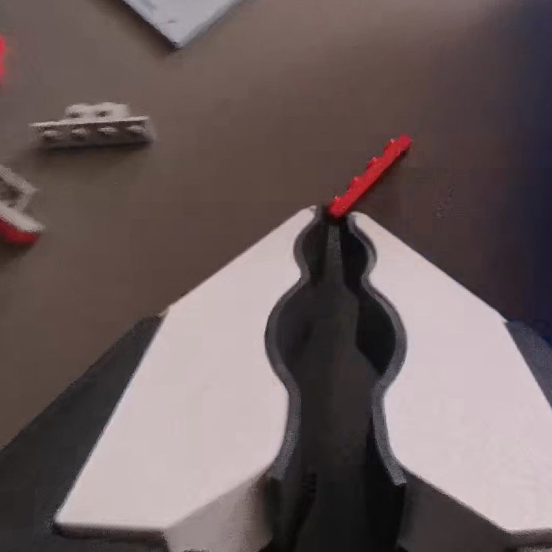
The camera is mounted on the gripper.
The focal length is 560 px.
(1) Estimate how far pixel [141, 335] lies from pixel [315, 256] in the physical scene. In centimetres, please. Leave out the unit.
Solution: 4.7
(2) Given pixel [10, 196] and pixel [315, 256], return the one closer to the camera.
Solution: pixel [315, 256]
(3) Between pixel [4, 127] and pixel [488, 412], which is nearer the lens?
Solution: pixel [488, 412]
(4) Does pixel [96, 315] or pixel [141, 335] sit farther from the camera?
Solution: pixel [96, 315]
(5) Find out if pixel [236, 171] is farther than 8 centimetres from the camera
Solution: Yes.
